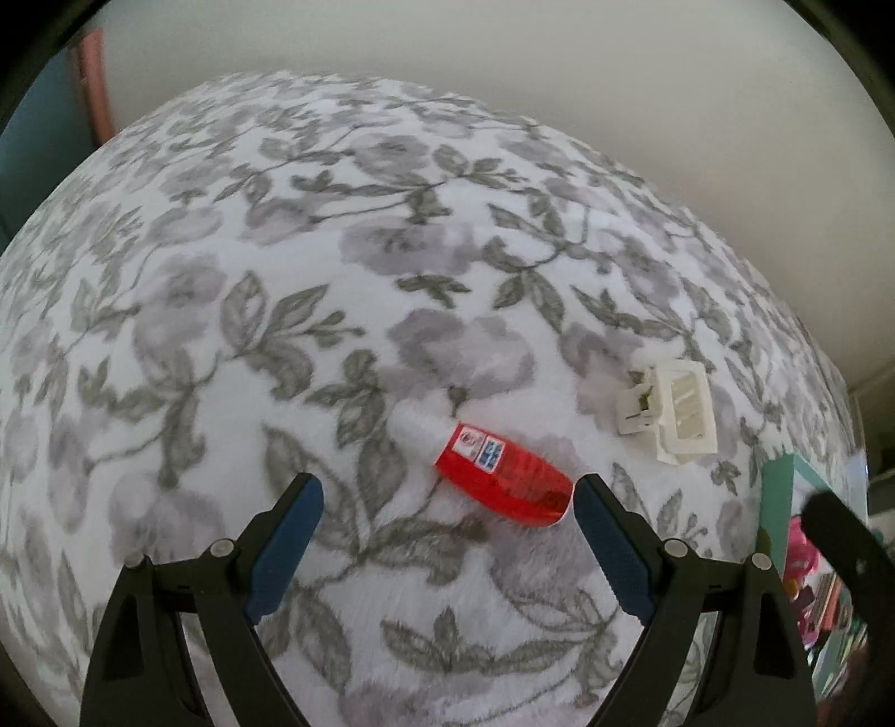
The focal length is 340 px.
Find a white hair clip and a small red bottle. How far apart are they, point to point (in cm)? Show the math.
White hair clip: pixel (668, 411), depth ≈ 14.3 cm
Small red bottle: pixel (500, 476), depth ≈ 11.9 cm
Difference across the image ≈ 9.2 cm
Depth difference = 14.3 - 11.9 = 2.4 cm
Distance = √(difference across the image² + depth difference²) = √(9.2² + 2.4²) = 9.5 cm
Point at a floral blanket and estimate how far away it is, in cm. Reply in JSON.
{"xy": [235, 185], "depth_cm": 18.5}
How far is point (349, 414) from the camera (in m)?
0.137
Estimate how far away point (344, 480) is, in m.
0.126
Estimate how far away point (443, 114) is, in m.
0.270
